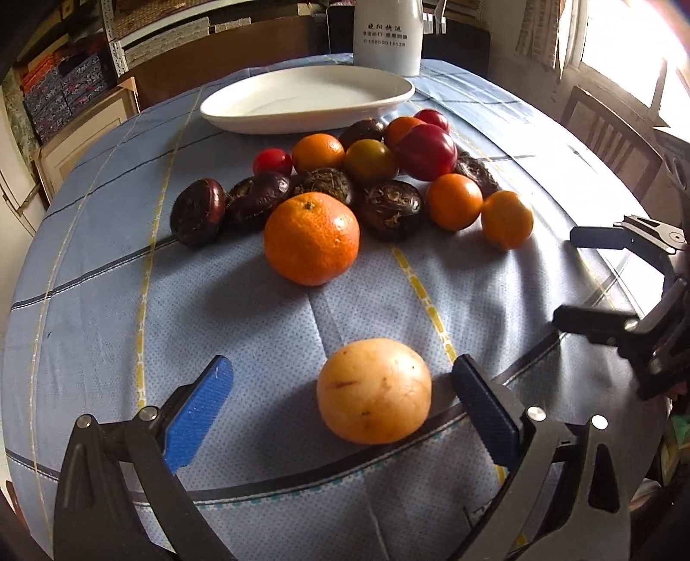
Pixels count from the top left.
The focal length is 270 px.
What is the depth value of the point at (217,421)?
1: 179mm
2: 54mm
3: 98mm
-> 3
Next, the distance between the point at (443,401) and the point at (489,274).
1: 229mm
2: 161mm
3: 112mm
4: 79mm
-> 4
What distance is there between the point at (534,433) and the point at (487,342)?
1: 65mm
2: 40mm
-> 1
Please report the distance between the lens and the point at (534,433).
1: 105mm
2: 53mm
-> 2
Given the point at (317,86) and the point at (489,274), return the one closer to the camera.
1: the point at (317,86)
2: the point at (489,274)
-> 2
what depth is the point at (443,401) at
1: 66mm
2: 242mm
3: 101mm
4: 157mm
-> 3
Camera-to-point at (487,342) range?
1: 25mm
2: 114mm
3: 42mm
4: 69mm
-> 2
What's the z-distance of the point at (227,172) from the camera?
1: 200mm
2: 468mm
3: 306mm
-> 1
